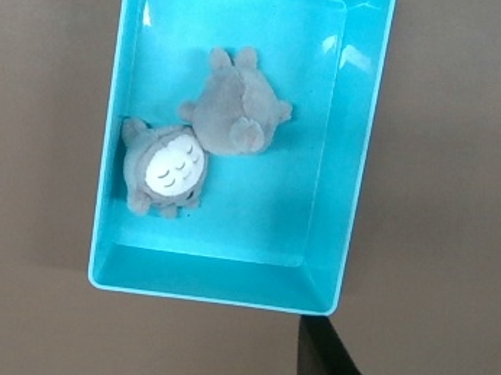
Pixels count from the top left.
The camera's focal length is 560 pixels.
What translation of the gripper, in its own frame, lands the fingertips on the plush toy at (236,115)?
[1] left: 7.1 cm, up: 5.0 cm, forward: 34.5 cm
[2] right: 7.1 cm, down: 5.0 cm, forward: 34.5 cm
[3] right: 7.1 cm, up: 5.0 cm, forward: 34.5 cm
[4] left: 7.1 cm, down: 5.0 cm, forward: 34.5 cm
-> 3
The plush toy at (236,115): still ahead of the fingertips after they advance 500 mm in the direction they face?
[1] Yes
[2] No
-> 2
